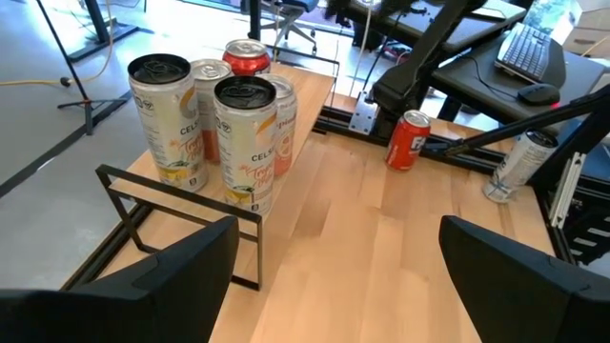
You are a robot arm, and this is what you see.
Operator: Estimate the real-world distance between the silver can at pixel (159, 70) and the red can at pixel (412, 130). [m] Answer in JSON.
Robot: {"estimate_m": 0.460}
Operator: Jaw opening for the red can at pixel (412, 130)? [m] Answer in JSON.
Robot: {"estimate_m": 0.064}
Operator: Let me know the length of the red can at pixel (412, 130). [m] Answer in JSON.
Robot: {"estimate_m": 0.126}
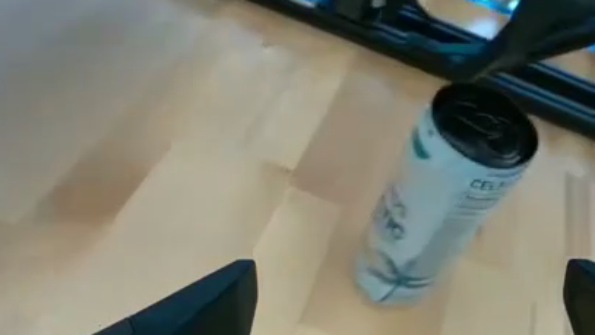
Operator: Jaw opening for the can at pixel (470, 149)? [m] Answer in JSON.
Robot: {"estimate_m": 0.051}
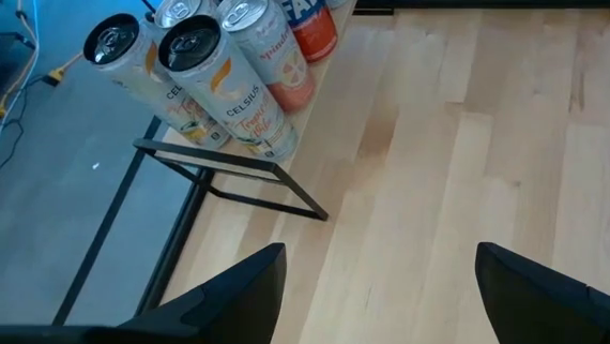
Operator: Jaw opening for the silver can at pixel (203, 59)? [m] Answer in JSON.
Robot: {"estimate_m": 0.053}
